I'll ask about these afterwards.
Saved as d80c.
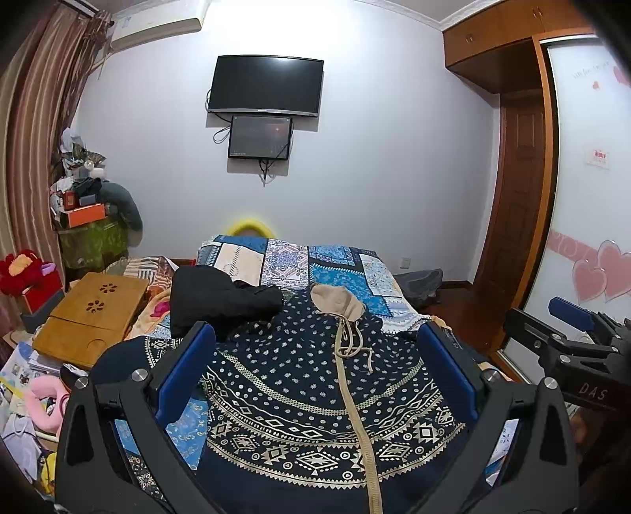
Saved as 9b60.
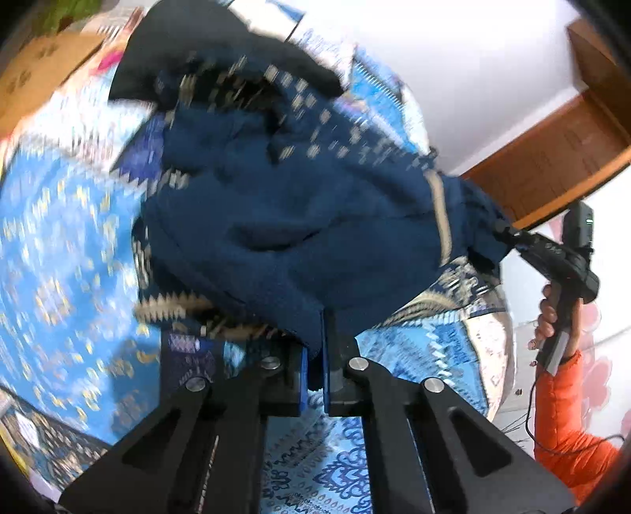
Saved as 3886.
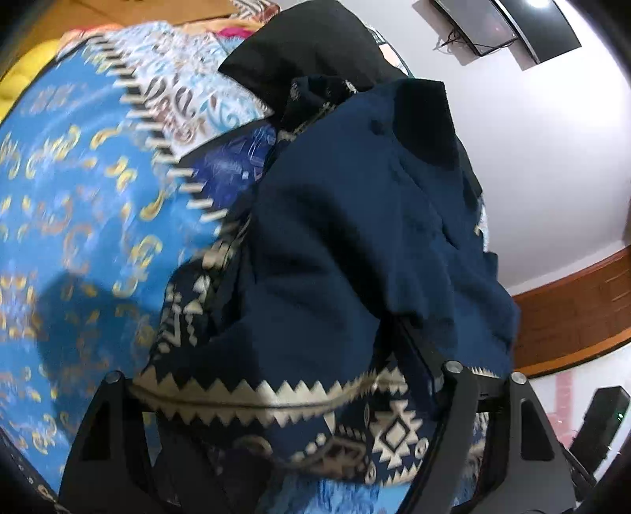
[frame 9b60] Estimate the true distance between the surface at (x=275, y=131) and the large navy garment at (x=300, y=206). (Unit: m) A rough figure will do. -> The distance separating the surface at (x=275, y=131) and the large navy garment at (x=300, y=206) is roughly 0.1 m.
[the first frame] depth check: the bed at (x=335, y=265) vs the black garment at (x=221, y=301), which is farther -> Of the two, the bed at (x=335, y=265) and the black garment at (x=221, y=301), the farther is the bed.
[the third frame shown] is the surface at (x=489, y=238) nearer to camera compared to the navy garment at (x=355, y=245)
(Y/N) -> N.
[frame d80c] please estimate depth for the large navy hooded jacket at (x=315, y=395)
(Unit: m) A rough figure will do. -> In camera coordinates, the large navy hooded jacket at (x=315, y=395) has a depth of 0.4 m.
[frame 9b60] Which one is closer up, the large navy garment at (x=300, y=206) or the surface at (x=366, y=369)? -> Of the large navy garment at (x=300, y=206) and the surface at (x=366, y=369), the one in front from the camera's view is the surface at (x=366, y=369).
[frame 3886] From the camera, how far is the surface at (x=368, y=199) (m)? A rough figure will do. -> The z-distance from the camera to the surface at (x=368, y=199) is 0.1 m.
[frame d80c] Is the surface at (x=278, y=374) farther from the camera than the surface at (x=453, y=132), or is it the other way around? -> In terms of distance to the camera, between the surface at (x=278, y=374) and the surface at (x=453, y=132) the larger belongs to the surface at (x=453, y=132).
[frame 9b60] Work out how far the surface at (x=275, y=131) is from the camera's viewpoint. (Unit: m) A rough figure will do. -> The distance between the lens and the surface at (x=275, y=131) is 0.2 m.
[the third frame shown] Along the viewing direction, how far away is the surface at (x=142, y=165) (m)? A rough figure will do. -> From where the picture was taken, the surface at (x=142, y=165) is about 0.1 m away.
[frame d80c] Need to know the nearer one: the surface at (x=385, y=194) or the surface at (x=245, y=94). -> In the depth comparison of the surface at (x=385, y=194) and the surface at (x=245, y=94), the closer one is the surface at (x=245, y=94).
